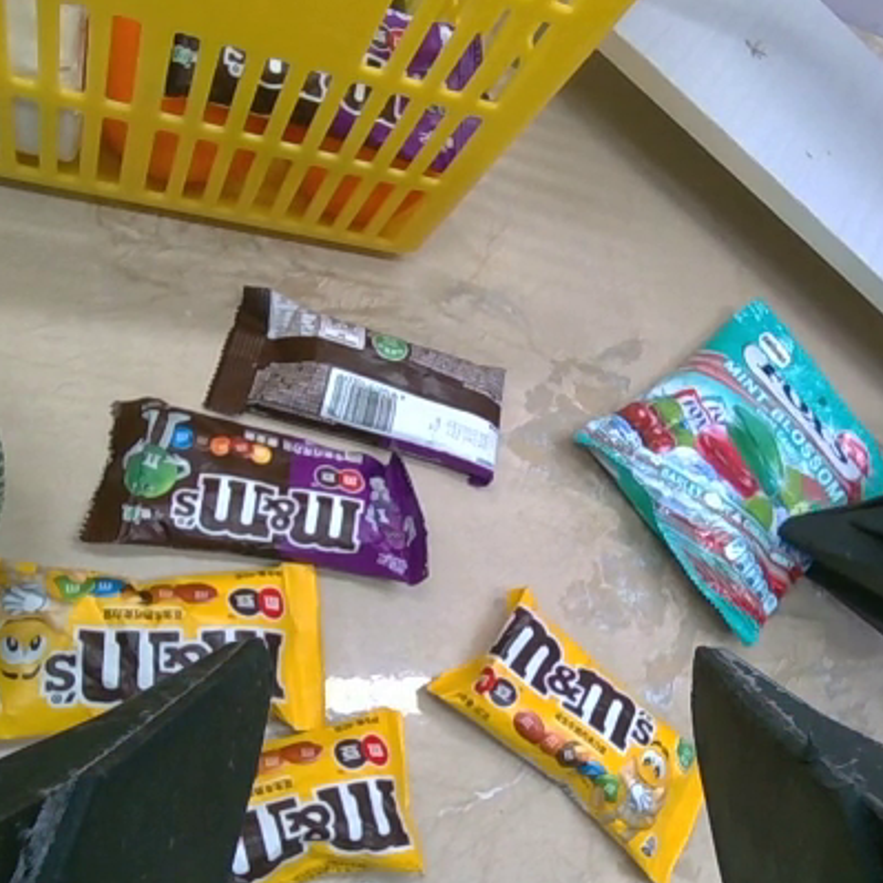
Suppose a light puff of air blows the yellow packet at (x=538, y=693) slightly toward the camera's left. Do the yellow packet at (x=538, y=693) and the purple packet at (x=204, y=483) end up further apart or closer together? closer together
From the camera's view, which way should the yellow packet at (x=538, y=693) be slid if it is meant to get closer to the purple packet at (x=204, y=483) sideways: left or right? left
